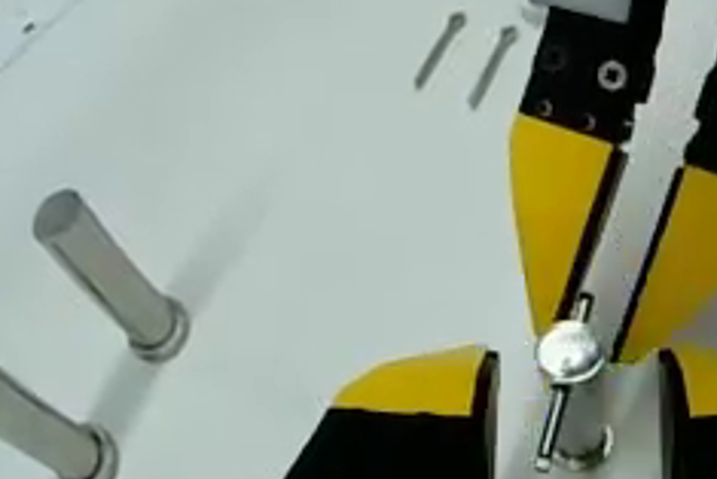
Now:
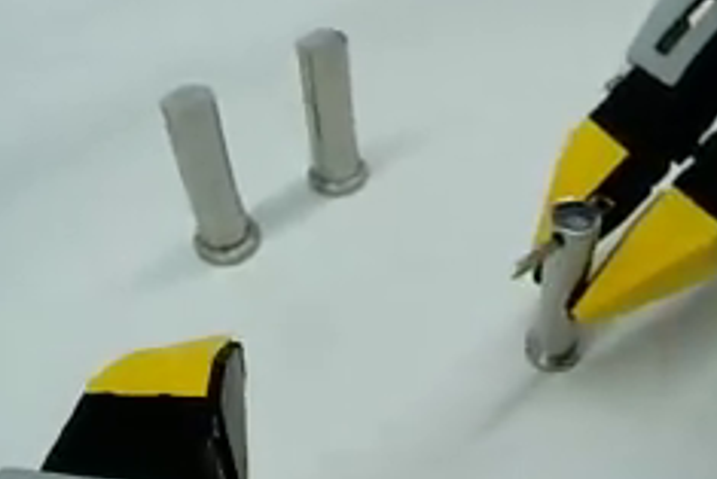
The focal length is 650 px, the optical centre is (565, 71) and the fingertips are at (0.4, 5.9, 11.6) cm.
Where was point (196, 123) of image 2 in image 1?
out of view
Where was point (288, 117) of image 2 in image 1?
[68, 304]
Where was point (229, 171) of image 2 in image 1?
[35, 401]
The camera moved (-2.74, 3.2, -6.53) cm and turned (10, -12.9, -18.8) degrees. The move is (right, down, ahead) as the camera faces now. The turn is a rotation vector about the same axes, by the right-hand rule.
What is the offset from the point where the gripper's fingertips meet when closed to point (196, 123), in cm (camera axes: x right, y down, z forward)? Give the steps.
Match in image 1: out of view, so can't triangulate
Depth ≈ 18.3 cm
Right of the camera ≈ -11.8 cm
Down from the camera ≈ 1.7 cm
Offset = (right, down, depth) - fingertips = (-11.8, 1.7, 18.3) - (0.4, 5.9, 11.6) = (-12.2, -4.2, 6.7) cm
Between the fingers? no
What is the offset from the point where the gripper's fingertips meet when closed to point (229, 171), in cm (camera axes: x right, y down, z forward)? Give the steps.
Match in image 1: (35, 401)
Lens distortion: too large to triangulate
Depth ≈ 20.2 cm
Right of the camera ≈ -11.7 cm
Down from the camera ≈ 3.5 cm
Offset = (right, down, depth) - fingertips = (-11.7, 3.5, 20.2) - (0.4, 5.9, 11.6) = (-12.1, -2.4, 8.6) cm
Between the fingers? no
